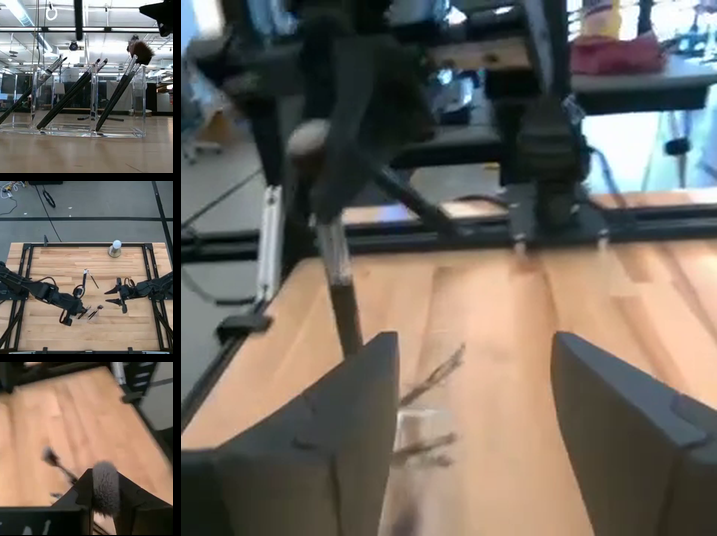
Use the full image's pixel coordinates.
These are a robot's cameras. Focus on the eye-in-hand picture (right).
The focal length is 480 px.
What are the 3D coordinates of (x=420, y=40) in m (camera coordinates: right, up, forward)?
(-0.014, 0.104, 0.222)

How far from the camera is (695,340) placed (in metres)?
0.46

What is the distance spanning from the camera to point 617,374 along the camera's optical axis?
0.08 metres

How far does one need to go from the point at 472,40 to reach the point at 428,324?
0.34 metres

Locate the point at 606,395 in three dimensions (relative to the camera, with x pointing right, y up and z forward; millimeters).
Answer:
(26, -21, 80)

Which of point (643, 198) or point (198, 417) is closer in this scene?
point (198, 417)

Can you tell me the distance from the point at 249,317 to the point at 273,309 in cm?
3.7

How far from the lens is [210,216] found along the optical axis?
3.23 m

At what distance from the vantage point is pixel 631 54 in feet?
3.13

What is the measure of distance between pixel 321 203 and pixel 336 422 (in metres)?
0.15

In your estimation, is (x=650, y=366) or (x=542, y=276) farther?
(x=542, y=276)

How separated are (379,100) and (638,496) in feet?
0.63

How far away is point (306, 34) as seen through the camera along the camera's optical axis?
220 mm

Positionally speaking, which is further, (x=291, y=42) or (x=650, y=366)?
(x=650, y=366)

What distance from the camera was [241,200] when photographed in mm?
3466

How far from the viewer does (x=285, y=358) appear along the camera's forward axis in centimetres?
48.1

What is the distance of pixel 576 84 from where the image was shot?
93.7 centimetres
